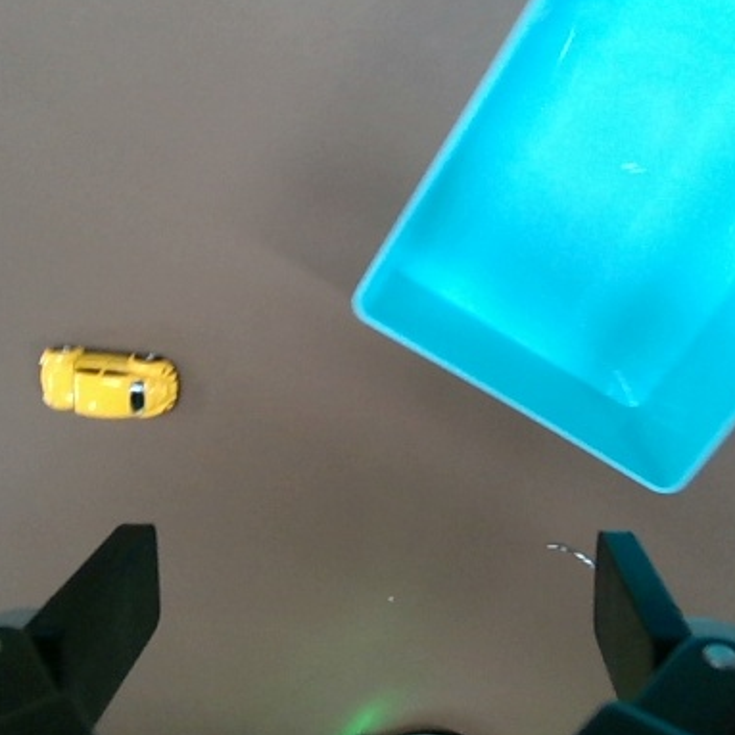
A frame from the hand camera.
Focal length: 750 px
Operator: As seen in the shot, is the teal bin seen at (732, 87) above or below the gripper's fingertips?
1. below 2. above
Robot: 2
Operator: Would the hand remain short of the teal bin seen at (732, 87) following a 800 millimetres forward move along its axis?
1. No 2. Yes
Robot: 1
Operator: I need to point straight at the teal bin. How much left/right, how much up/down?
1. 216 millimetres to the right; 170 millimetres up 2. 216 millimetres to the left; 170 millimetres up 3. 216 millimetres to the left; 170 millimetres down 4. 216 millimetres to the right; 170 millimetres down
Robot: 1
